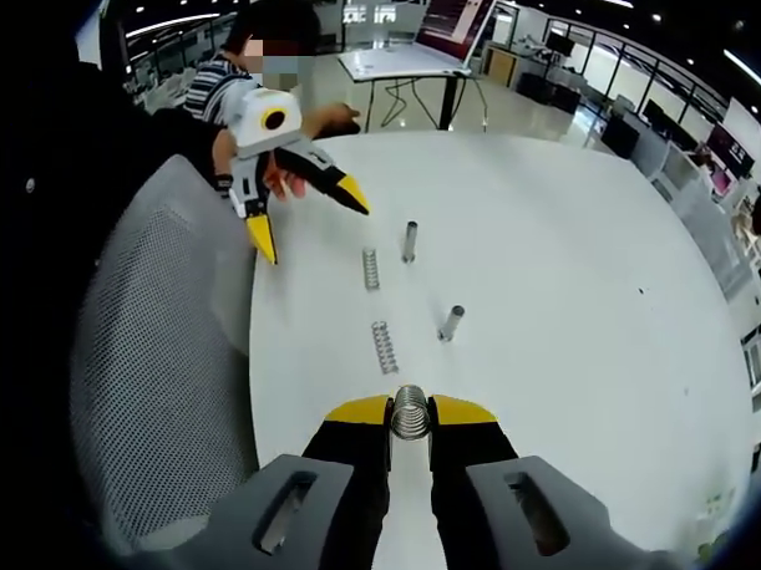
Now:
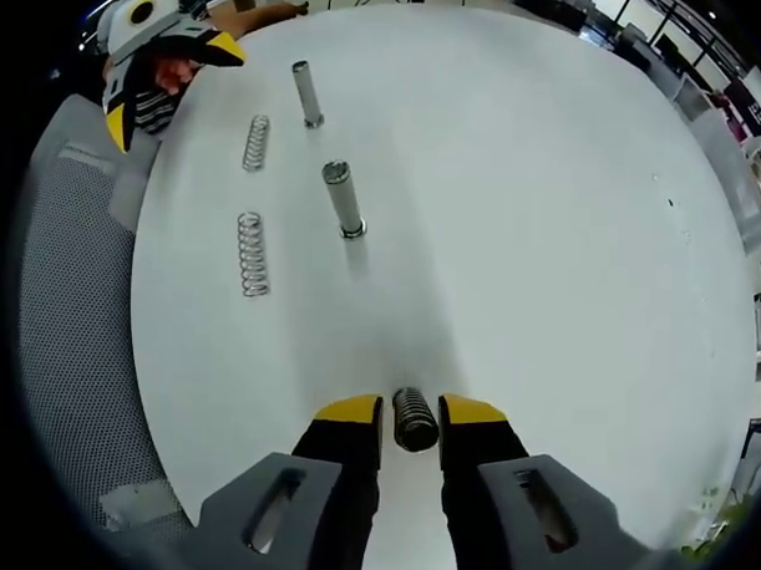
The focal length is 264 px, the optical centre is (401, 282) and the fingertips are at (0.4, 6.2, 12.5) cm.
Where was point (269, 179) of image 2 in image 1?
[385, 298]
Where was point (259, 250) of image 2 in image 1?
[388, 346]
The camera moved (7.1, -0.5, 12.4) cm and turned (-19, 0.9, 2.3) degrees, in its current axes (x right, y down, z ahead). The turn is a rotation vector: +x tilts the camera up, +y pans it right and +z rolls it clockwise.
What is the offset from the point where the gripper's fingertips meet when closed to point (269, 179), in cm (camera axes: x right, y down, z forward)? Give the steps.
In image 1: (385, 298)
Lens distortion: too large to triangulate
Depth by eye ~ 16.1 cm
Right of the camera ~ -9.4 cm
Down from the camera ~ -7.3 cm
Offset = (right, down, depth) - fingertips = (-9.4, -7.3, 16.1) - (0.4, 6.2, 12.5) = (-9.8, -13.5, 3.6) cm
Would the fingertips close on that exact spot? no
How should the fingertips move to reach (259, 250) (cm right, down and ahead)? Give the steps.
In image 1: (388, 346)
Lens distortion: too large to triangulate
Depth by eye ~ 14.8 cm
Right of the camera ~ -8.9 cm
Down from the camera ~ -2.0 cm
Offset = (right, down, depth) - fingertips = (-8.9, -2.0, 14.8) - (0.4, 6.2, 12.5) = (-9.3, -8.2, 2.3) cm
Would the fingertips close on that exact spot? no
